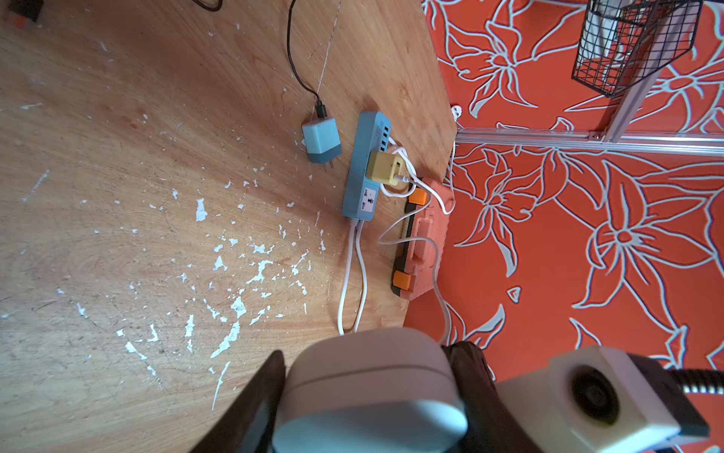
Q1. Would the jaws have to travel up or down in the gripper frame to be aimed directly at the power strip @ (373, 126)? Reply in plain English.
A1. In gripper coordinates, the vertical direction toward the power strip @ (373, 126) is up.

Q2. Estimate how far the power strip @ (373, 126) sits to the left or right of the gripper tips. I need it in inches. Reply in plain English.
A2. The lateral shift required before the jaws line up with the power strip @ (373, 126) is 0.5 inches to the right.

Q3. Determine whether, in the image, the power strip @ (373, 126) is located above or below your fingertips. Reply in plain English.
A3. In the image, the power strip @ (373, 126) is above the fingertips.

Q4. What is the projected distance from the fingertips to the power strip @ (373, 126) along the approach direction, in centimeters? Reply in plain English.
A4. The forward offset of the power strip @ (373, 126) from the gripper's fingertips along the approach axis is 34.2 centimeters.

